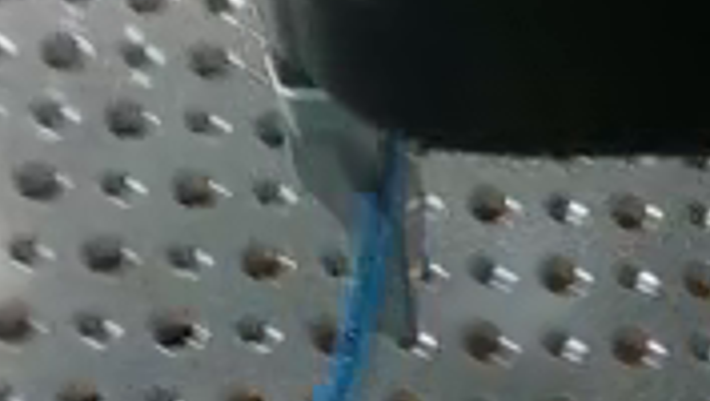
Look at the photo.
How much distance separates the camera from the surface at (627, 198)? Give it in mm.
About 237 millimetres
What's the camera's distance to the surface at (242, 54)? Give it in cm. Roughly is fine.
About 25 centimetres
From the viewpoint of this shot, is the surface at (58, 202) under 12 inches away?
Yes
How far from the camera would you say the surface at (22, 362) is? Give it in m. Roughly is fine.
About 0.23 metres
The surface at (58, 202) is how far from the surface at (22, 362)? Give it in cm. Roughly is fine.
About 3 centimetres
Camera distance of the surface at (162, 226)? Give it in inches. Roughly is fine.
About 9 inches
